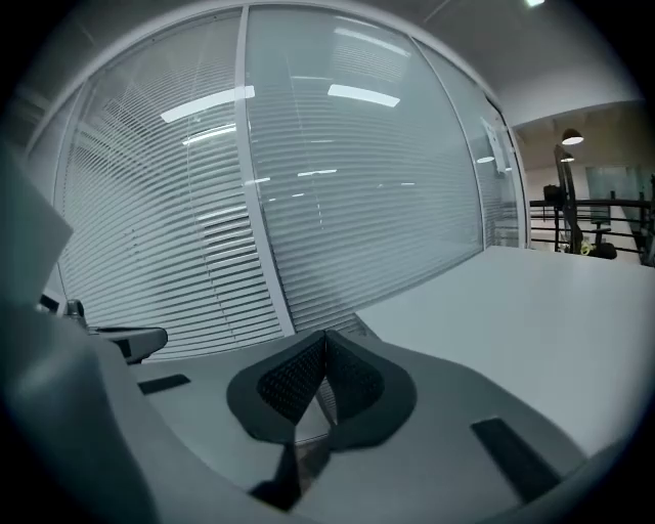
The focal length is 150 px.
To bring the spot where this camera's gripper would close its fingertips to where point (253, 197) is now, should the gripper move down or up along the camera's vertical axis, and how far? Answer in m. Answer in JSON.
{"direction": "up", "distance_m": 0.209}

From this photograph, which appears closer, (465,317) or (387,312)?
(465,317)

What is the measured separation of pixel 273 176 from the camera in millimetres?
373

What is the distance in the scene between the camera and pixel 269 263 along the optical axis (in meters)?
0.373

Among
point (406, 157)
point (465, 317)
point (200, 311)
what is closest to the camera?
point (465, 317)

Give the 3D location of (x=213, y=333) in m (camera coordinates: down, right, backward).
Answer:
(0.221, -0.348, -0.377)

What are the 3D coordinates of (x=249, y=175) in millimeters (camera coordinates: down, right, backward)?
(-212, -200, -336)

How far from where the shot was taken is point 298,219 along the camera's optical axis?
1.325 ft

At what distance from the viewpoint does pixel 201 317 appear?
14.31 inches

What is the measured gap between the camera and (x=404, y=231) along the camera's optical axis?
0.493 meters

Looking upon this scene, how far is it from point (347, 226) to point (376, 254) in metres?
0.128

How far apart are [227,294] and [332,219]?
1.184 feet

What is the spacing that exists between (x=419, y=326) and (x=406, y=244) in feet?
0.942

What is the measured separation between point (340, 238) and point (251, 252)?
24.9 centimetres

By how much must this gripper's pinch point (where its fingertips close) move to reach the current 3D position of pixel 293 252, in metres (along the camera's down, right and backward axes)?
(-0.074, -0.089, -0.304)

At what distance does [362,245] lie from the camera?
0.459 meters

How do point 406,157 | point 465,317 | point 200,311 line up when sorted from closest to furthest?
point 465,317
point 200,311
point 406,157

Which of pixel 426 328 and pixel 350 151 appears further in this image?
pixel 350 151

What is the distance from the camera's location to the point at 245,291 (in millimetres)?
393

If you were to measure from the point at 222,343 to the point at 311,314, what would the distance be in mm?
297

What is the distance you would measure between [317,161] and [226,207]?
281 millimetres

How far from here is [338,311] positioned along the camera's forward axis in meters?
0.464

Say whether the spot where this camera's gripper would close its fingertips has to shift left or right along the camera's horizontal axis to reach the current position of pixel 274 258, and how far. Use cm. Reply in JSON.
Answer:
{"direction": "left", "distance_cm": 13.7}

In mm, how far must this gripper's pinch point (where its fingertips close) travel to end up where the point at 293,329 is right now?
345

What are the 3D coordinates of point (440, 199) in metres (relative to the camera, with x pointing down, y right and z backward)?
(-0.247, 0.454, -0.526)

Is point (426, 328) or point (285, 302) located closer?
point (426, 328)

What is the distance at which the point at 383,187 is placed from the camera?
455mm
